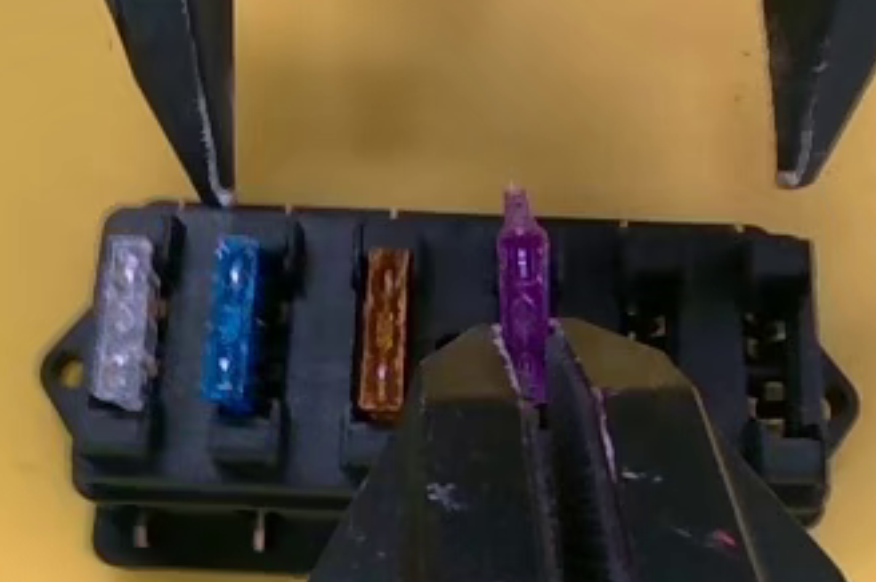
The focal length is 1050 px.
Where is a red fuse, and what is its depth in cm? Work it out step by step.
Location: (385, 268)
Opposite edges: (379, 418), (390, 250)
Size in pixels = √((390 - 379)² + (418 - 250)²) = 168 px
Real size ≈ 2.2 cm
Distance = focal length · real size / size in pixels = 1050 · 2.2 / 168 = 13.8 cm
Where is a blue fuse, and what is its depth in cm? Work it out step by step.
Location: (236, 276)
Opposite edges: (224, 409), (242, 239)
Size in pixels = √((242 - 224)² + (409 - 239)²) = 171 px
Real size ≈ 2.1 cm
Distance = focal length · real size / size in pixels = 1050 · 2.1 / 171 = 12.9 cm
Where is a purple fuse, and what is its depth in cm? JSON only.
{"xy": [522, 249], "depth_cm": 10.8}
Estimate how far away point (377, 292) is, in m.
0.134
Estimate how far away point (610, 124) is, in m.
0.169
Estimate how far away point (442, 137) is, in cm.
16.9
